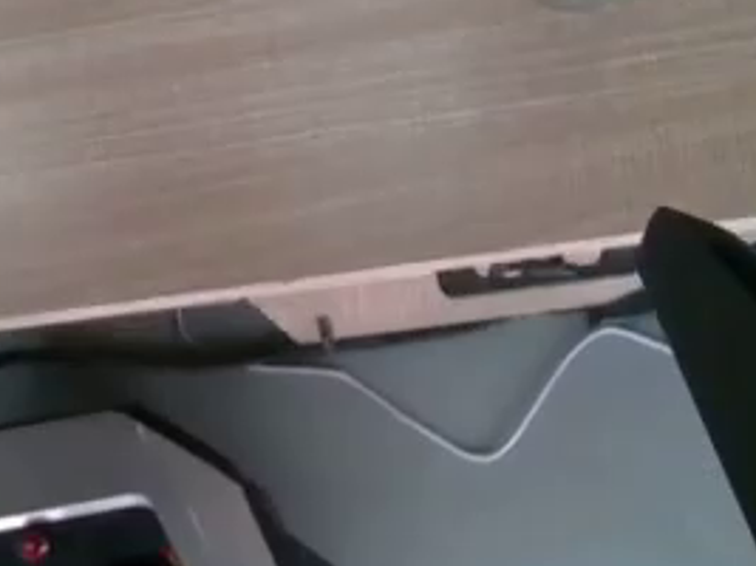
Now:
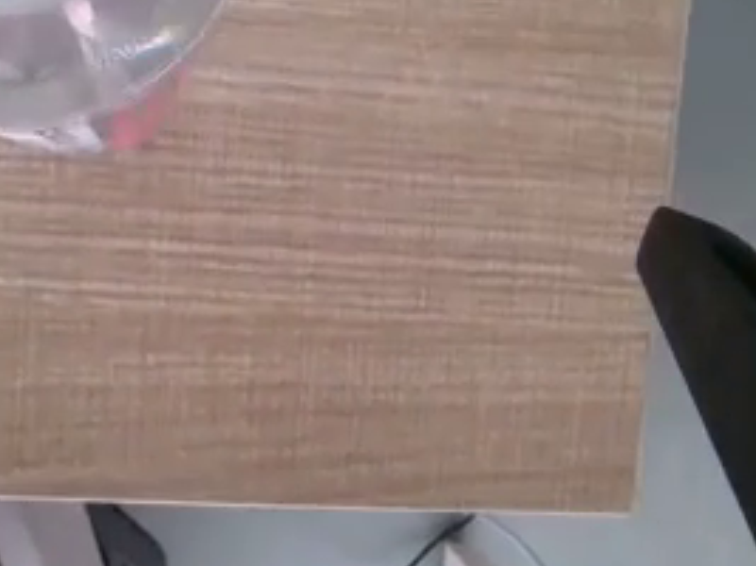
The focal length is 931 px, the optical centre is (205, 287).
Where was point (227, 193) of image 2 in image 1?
[688, 15]
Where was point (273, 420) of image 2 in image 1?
out of view
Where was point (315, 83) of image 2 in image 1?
out of view
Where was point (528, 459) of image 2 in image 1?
out of view
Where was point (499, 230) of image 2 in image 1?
out of view
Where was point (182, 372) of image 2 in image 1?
[686, 133]
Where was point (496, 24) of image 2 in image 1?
out of view
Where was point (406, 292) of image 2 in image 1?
out of view
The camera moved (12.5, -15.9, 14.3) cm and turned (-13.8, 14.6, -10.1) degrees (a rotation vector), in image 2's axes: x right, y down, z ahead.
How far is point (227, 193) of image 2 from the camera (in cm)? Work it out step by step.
In image 1: (688, 15)
Lens distortion: small
With the camera's turn undone = (688, 15) rotated by (13.8, -14.6, 10.1) degrees = (503, -137)
Shift in y = -137 - 193 = -330 px
Pixels from centre = -137 - 287 = -424 px
Depth = (focal length · move down - pixels from centre · move ahead) / shift = (931 · (-15.9) - (-424) · 14.3) / (-330) = (-14802.9 - (-6063.2)) / (-330) = -8739.7 / (-330) = 26.5 cm
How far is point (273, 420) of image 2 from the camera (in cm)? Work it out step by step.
In image 1: out of view, so can't triangulate
Depth ≈ 27.1 cm
